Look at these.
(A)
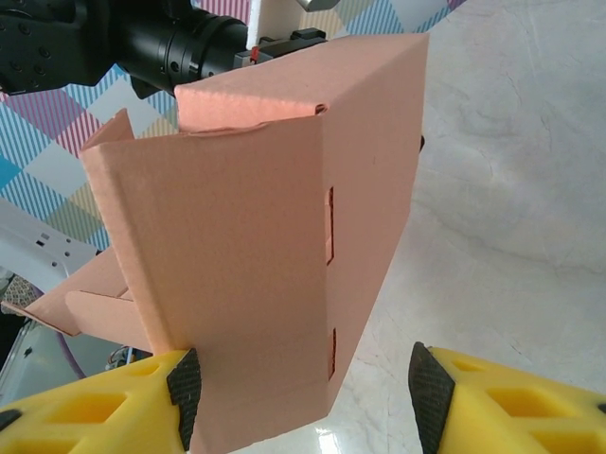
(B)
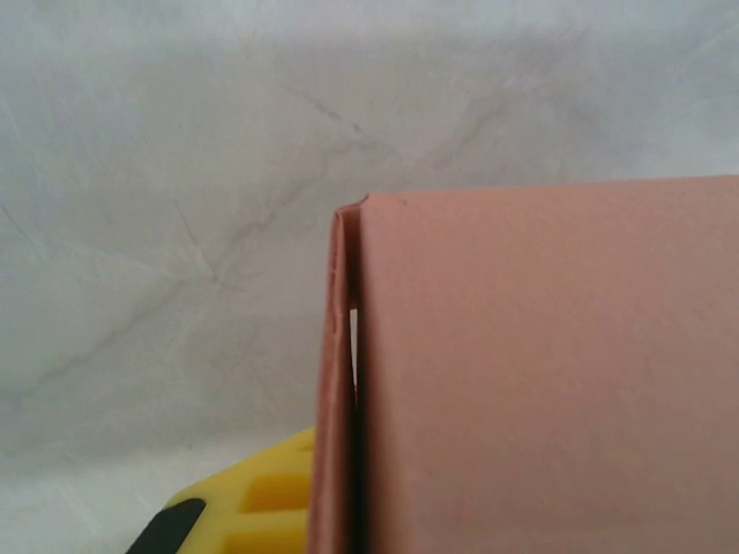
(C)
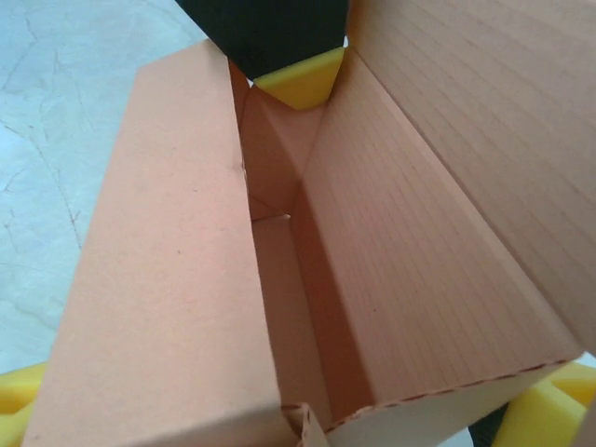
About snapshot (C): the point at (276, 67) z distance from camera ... 5in.
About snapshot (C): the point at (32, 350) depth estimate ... 6in.
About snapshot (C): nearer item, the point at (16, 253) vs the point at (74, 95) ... The point at (16, 253).
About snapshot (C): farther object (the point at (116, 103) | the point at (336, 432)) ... The point at (116, 103).
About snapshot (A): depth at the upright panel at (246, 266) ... 3in.
